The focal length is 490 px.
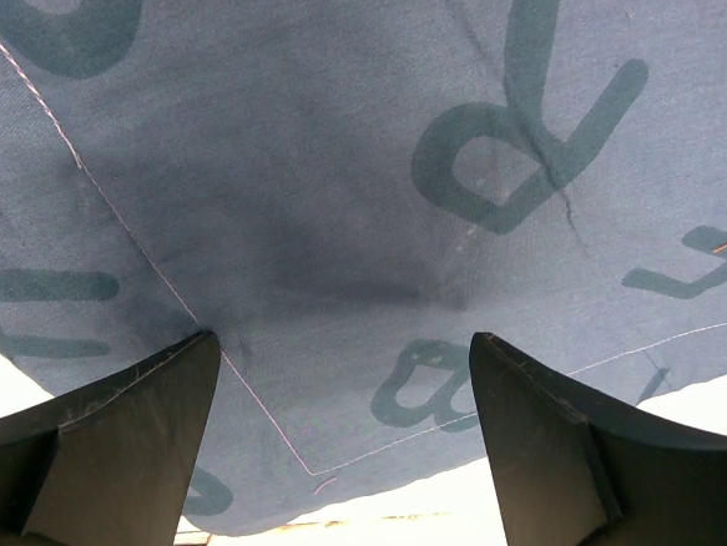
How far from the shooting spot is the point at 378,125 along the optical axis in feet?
0.366

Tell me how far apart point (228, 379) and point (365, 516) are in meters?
0.129

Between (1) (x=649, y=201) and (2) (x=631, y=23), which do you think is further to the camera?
(1) (x=649, y=201)

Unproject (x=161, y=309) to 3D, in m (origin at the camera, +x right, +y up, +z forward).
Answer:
(-0.055, -0.010, 0.131)

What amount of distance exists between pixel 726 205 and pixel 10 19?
7.37 inches

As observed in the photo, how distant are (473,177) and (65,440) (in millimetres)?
104

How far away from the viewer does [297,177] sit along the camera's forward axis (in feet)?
0.379

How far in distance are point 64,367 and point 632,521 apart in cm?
14.2

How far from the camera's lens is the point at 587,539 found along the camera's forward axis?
7.2cm

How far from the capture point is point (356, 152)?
0.377 ft

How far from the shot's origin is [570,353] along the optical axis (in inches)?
7.39

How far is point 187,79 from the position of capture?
9.7 centimetres

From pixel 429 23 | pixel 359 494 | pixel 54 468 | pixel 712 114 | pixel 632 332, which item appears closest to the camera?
pixel 54 468

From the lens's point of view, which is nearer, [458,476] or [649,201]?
[649,201]

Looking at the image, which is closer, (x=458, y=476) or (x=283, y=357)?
(x=283, y=357)

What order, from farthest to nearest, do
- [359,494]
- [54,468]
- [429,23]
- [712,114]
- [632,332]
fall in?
1. [359,494]
2. [632,332]
3. [712,114]
4. [429,23]
5. [54,468]

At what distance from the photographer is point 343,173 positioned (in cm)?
11.8

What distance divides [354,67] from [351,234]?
43mm

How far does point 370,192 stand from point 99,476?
83mm

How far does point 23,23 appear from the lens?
8.5 centimetres

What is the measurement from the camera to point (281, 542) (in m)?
0.238

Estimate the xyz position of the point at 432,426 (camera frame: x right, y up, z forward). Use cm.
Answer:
(2.8, -6.3, 19.8)

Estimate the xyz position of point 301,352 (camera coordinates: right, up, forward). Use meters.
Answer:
(-0.020, -0.025, 0.154)
